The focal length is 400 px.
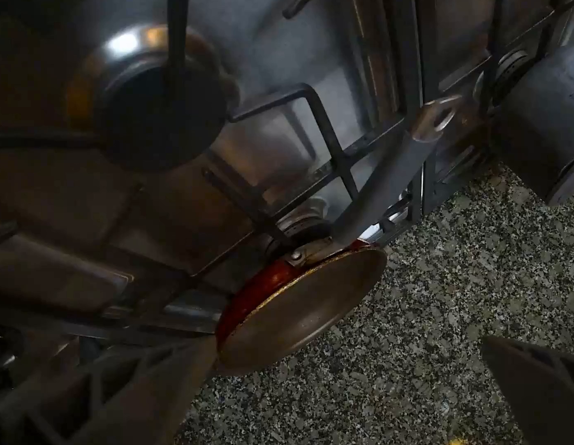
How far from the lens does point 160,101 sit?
204 mm

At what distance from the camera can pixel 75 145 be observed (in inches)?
7.67

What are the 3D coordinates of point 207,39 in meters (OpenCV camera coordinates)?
(-0.041, -0.091, 0.202)

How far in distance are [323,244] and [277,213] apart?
57mm

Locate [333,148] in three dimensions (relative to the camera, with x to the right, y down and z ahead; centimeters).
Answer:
(3.3, -5.7, 30.4)

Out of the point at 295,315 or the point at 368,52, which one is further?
the point at 295,315

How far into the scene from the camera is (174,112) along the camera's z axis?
0.700 feet

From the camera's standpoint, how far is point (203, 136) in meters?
0.235

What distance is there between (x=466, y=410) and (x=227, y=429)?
1.112 feet

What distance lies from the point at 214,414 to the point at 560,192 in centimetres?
54.2

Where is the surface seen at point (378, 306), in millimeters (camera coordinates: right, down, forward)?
(127, 119, 557)

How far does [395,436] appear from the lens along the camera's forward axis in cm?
49.2

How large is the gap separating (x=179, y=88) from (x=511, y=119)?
0.319 meters

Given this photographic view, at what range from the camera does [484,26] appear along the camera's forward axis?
0.276 m

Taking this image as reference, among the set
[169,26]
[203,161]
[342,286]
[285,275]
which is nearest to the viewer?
[169,26]

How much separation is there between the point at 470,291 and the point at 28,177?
20.14 inches

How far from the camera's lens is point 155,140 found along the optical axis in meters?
0.219

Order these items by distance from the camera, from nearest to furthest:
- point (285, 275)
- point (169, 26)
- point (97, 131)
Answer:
1. point (169, 26)
2. point (97, 131)
3. point (285, 275)

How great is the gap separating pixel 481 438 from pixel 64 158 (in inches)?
20.98

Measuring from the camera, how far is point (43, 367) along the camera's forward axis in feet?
0.991

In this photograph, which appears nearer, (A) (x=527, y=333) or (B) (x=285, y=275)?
(B) (x=285, y=275)

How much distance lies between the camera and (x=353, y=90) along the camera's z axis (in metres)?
0.278

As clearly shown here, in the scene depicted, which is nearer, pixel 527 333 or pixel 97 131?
pixel 97 131
